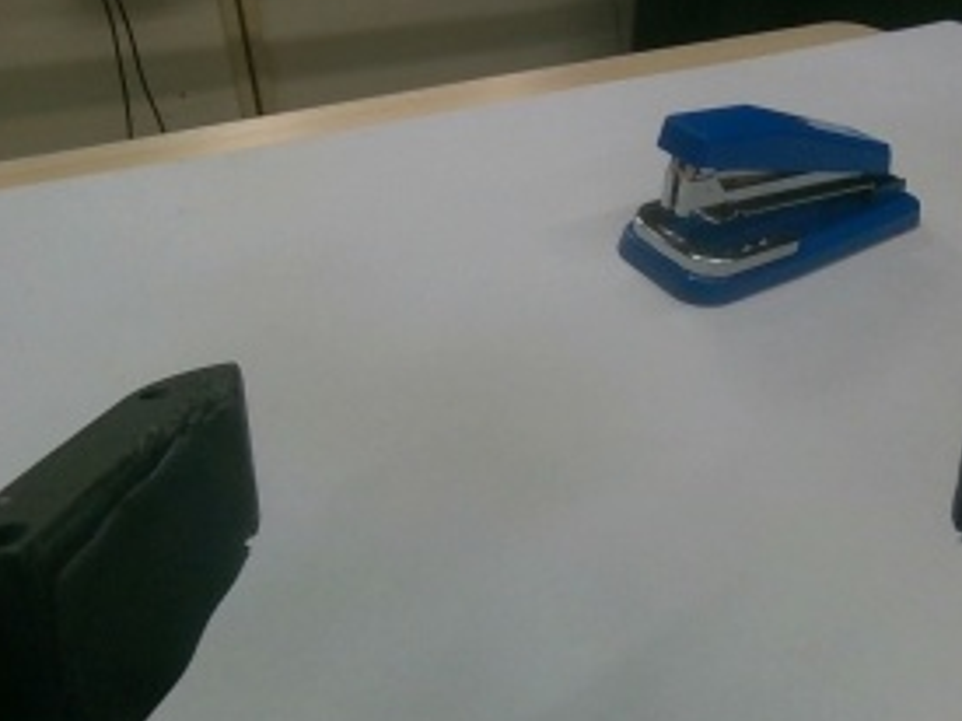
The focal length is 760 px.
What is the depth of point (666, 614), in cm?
17.8
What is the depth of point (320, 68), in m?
1.482
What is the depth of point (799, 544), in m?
0.195
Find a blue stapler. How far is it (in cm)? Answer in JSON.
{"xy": [781, 194], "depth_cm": 29.8}
